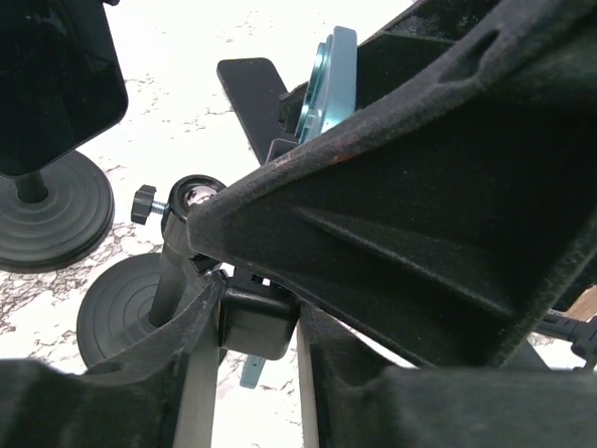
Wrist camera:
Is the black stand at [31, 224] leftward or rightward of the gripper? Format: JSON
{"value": "left"}
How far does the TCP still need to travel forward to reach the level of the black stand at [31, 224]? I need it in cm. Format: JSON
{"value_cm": 11.6}
